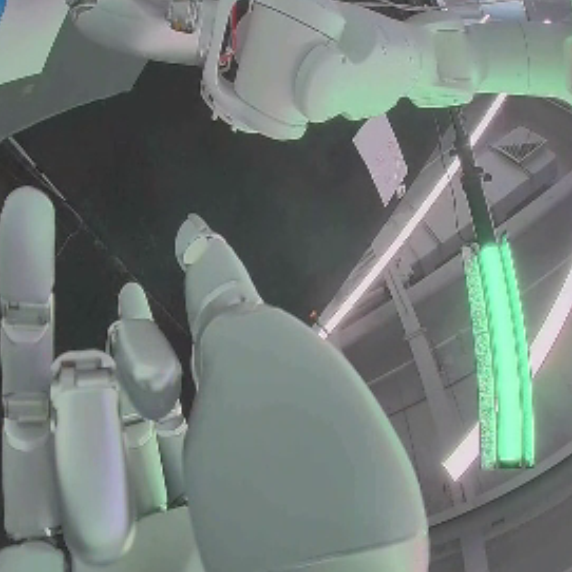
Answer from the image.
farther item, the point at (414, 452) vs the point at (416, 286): the point at (416, 286)
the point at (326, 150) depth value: 1.16 m
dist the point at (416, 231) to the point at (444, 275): 0.49 m
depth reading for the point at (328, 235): 1.30 m
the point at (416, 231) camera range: 3.15 m
